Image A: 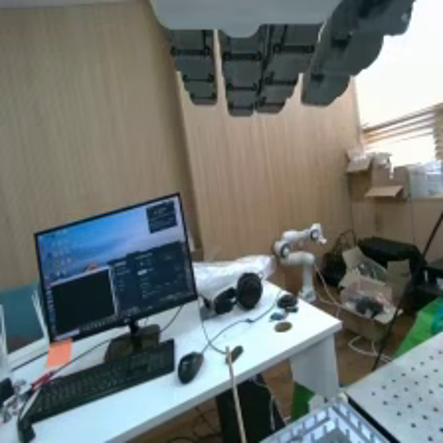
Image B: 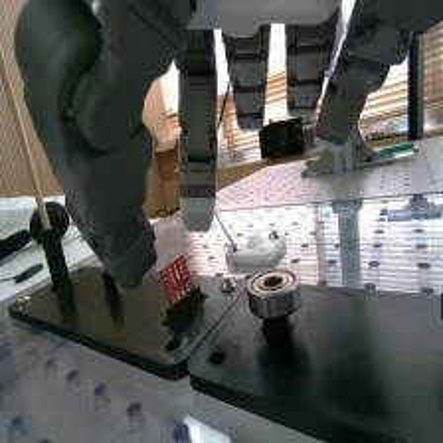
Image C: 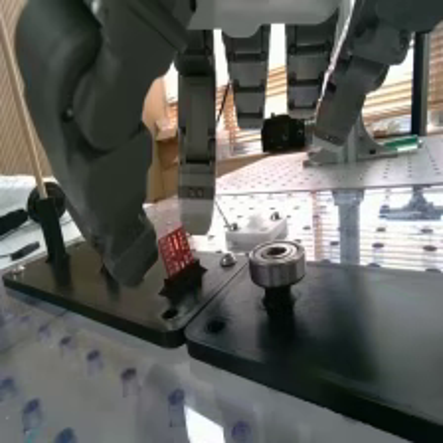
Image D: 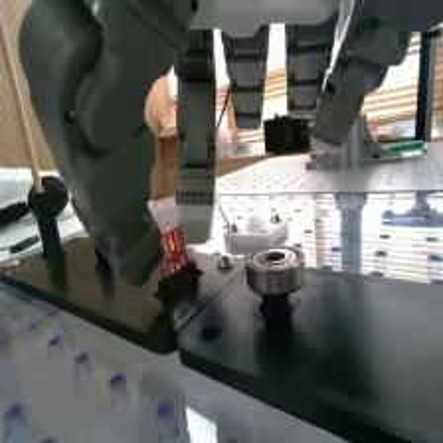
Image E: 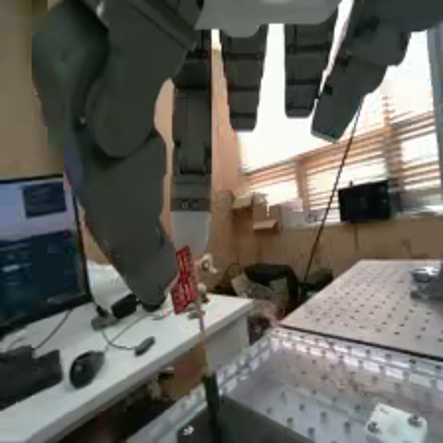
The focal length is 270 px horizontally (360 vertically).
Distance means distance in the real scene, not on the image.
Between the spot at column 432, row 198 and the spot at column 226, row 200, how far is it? 2.15 meters
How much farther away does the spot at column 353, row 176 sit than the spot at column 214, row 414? 2.33 meters
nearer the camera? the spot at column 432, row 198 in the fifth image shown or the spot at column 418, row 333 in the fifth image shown the spot at column 418, row 333 in the fifth image shown
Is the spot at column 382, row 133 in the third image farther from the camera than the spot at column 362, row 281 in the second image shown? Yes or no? yes
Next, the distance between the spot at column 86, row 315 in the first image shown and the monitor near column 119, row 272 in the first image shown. 0.17 meters
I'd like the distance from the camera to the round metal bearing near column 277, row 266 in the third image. 0.11 meters
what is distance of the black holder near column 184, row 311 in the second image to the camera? 0.15 meters
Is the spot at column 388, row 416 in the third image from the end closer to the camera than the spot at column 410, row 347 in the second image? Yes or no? yes
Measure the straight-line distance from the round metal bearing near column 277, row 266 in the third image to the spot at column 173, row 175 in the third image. 3.35 meters
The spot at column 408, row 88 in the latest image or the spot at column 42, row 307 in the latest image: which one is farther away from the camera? the spot at column 408, row 88 in the latest image
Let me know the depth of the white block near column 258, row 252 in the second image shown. 0.20 meters
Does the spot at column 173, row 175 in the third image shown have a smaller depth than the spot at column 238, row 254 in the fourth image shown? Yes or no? no
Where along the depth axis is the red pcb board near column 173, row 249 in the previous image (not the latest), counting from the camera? 0.14 meters
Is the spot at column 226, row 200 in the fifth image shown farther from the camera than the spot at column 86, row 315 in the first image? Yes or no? yes
